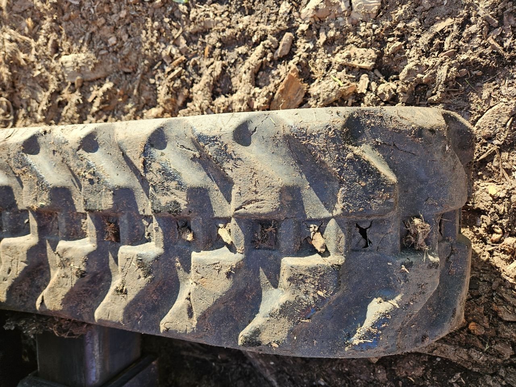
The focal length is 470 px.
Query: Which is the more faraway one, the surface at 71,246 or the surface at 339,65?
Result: surface at 339,65
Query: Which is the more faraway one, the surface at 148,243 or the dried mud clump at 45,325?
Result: dried mud clump at 45,325
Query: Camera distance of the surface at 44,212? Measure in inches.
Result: 17.7
